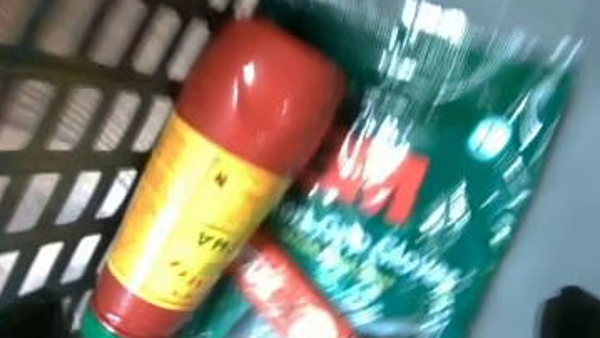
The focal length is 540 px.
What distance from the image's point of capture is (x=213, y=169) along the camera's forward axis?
8.51 inches

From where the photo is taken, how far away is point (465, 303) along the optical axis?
250 millimetres

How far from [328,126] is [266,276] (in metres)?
0.08

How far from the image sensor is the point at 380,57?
0.24 m

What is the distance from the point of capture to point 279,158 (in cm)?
22.1

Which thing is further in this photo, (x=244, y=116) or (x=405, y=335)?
(x=405, y=335)

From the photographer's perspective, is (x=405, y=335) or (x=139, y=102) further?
(x=405, y=335)

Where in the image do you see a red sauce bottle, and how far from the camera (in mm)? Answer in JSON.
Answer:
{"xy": [223, 189], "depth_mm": 219}

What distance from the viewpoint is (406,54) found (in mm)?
243

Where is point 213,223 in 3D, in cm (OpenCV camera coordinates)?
(-3.5, 2.2, 22.3)

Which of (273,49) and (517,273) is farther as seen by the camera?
(517,273)

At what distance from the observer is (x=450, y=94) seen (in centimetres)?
24.1

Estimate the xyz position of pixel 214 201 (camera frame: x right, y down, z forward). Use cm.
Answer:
(-3.4, 1.3, 22.0)

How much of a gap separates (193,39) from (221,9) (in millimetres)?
19

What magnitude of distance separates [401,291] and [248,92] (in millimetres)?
118

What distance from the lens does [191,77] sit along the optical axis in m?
0.23

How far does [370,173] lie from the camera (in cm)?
25.1

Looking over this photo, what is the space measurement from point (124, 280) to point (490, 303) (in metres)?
0.16
